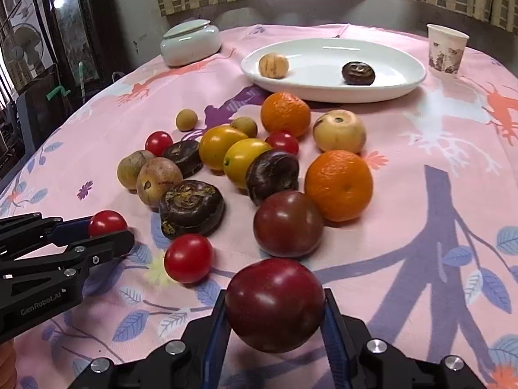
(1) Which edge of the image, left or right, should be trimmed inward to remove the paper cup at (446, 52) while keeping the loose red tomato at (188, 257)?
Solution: right
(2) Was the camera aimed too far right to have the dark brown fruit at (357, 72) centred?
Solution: no
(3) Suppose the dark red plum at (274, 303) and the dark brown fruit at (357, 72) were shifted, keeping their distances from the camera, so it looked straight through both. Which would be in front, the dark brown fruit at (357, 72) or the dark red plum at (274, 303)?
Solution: the dark red plum
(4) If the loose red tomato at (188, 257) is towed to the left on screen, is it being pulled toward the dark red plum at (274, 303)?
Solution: no
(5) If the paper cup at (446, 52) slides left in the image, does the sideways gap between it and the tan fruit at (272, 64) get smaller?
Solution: yes
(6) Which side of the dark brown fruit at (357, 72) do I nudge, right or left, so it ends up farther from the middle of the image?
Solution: left
